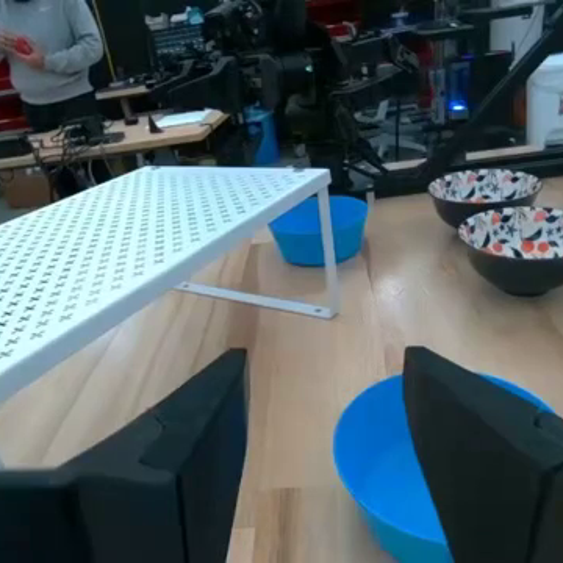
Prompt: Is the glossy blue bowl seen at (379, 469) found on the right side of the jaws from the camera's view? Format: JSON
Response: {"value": true}

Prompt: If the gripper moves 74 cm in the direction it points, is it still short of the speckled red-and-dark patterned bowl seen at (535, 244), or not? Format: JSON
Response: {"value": false}

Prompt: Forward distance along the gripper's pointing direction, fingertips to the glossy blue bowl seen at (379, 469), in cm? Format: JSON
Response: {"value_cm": 14.5}

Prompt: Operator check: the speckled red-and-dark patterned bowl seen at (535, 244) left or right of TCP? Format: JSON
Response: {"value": "right"}

